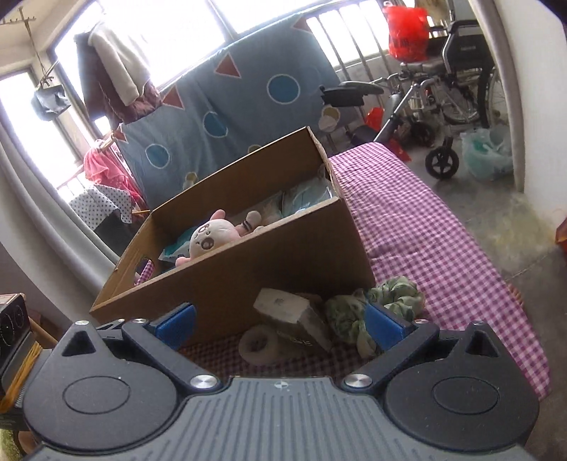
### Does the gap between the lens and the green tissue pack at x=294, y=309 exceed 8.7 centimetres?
yes

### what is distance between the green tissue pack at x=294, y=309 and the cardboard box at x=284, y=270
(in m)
About 0.048 metres, straight-line.

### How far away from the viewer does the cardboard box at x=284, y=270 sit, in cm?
It's about 23.7 centimetres away.

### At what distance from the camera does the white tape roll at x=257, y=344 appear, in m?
That's 0.271 metres.

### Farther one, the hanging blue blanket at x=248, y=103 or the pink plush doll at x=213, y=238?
The hanging blue blanket is farther.

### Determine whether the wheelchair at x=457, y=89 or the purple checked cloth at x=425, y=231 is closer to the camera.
Closer: the purple checked cloth

